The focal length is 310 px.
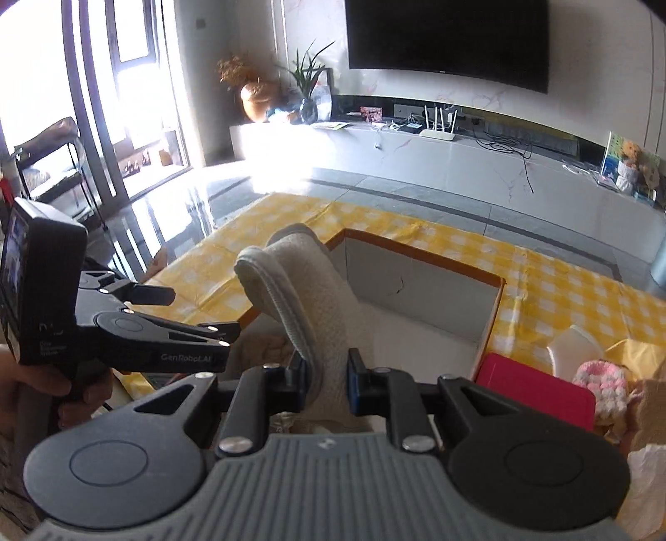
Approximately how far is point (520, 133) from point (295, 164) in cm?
152.4

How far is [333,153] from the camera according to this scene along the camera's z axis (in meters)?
1.911

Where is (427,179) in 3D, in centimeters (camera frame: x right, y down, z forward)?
(56.9, -58.8, 167.3)

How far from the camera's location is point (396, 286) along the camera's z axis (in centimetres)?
39.3

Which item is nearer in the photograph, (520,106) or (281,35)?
(520,106)

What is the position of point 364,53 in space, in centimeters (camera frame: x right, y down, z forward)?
(22.0, -137.5, 151.2)

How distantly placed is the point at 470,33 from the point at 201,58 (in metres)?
1.979

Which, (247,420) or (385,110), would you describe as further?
(385,110)

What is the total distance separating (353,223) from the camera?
631 mm

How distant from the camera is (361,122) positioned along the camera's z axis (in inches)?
72.69

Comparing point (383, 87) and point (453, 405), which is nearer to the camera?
point (453, 405)

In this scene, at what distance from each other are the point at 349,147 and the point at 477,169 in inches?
31.27

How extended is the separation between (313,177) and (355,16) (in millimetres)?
1110

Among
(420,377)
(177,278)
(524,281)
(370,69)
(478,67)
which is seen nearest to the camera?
(420,377)

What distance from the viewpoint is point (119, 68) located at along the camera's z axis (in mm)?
1894

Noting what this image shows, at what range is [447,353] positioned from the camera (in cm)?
36.4

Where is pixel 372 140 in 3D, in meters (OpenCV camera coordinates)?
(0.261, -0.837, 1.716)

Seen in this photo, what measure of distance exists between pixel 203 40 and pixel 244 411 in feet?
9.168

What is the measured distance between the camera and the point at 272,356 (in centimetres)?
30.3

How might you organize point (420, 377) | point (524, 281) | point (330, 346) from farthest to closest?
point (524, 281) → point (420, 377) → point (330, 346)

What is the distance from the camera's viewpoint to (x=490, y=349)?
0.365 meters

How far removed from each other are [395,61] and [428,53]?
0.211m

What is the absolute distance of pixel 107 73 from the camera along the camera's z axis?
5.830ft
